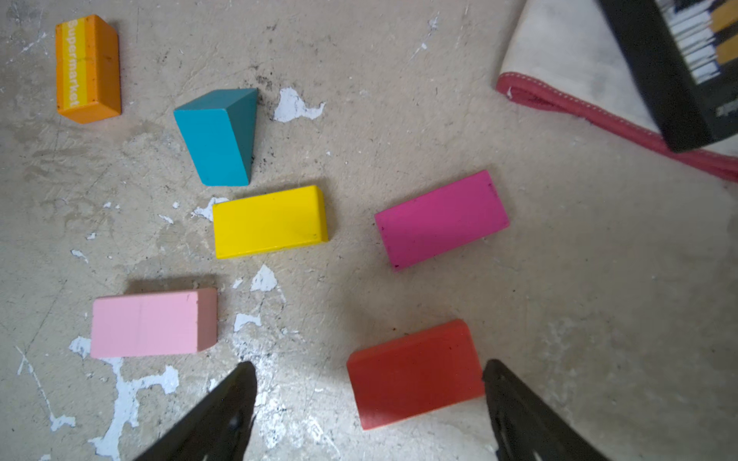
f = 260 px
To aim at the magenta block seen at <441, 219>, where should the TCP go, across and up or down? Answer: Before approaching the magenta block seen at <441, 219>, the arm must first move 3.7 centimeters right and 3.4 centimeters up.
Tell me which way, left or right, the TCP should go for the red block seen at <415, 373>. Answer: For alignment with the red block seen at <415, 373>, the direction of travel is right.
if the hand moves 3 centimeters straight ahead, does it still fall short of the magenta block seen at <441, 219>
Answer yes or no. Answer: yes
